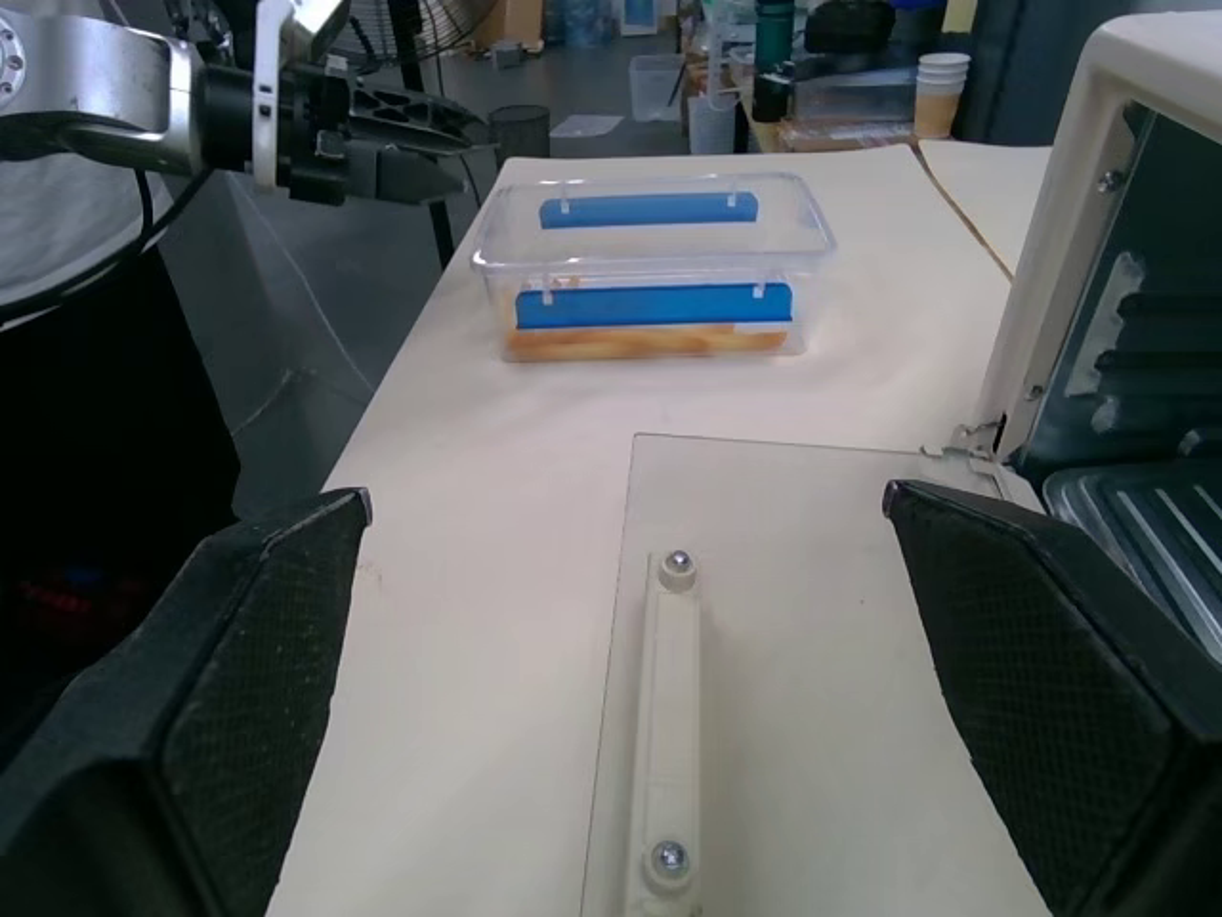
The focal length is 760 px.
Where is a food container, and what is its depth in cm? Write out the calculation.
Location: (659, 266)
Endpoints: (482, 271), (818, 263)
Size in the image = sqrt((818 - 482)^2 + (271 - 263)^2) = 336 px
Real size: about 17.6 cm
Distance = focal length * real size / size in the image = 760 * 17.6 / 336 = 39.8 cm
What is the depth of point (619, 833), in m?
0.22
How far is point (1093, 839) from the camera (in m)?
0.06
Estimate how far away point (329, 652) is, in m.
0.09
